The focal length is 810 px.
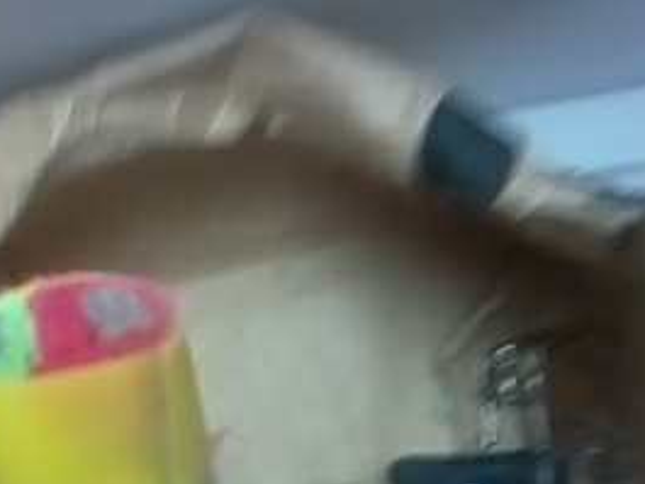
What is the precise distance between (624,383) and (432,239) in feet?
0.246

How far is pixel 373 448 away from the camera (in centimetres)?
26.4

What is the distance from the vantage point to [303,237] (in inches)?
10.89

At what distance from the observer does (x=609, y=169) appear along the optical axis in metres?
0.302

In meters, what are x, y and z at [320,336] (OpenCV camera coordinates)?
(0.000, 0.031, 0.272)

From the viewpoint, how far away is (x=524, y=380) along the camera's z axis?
27.3 centimetres

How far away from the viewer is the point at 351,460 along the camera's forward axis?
0.862 ft

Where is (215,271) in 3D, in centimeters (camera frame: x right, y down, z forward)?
(-3.5, 0.9, 27.2)

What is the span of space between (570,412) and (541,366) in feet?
0.055

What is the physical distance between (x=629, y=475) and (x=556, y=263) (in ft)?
0.230

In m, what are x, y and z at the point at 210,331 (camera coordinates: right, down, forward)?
(-0.036, 0.030, 0.268)

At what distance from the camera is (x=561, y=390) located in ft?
0.895

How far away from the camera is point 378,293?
27.8 cm

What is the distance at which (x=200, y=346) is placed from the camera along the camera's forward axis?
26.7 cm

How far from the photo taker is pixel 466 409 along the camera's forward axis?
27.0 centimetres
